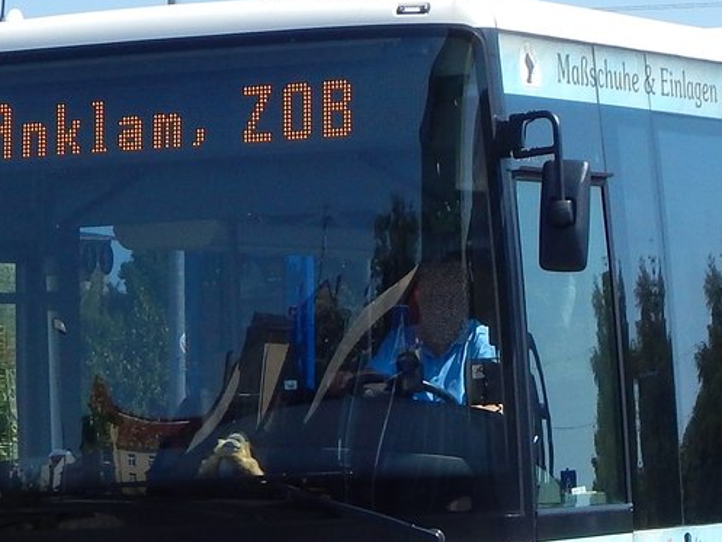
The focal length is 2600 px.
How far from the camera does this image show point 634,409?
980 centimetres

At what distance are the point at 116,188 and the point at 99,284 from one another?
351mm

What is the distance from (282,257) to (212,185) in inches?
15.3

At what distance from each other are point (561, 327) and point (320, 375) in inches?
38.6

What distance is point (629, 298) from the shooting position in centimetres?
991

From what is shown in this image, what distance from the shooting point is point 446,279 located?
904 centimetres

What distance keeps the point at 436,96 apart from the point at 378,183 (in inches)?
14.8

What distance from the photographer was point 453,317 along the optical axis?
9028mm

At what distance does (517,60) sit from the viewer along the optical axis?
9448 millimetres

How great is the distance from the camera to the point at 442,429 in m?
9.01

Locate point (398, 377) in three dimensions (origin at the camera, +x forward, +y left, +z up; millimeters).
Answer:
(9004, -131, -367)

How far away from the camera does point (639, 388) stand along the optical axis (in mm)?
9859

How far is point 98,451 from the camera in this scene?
9.29 metres

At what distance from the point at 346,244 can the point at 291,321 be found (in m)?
0.33

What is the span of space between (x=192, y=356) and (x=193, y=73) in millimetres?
1061

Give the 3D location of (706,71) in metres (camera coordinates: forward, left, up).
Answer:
(10.78, -1.44, 0.83)

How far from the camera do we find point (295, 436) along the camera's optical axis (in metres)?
9.04

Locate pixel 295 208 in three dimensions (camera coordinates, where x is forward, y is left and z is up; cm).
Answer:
(916, 23, 22)
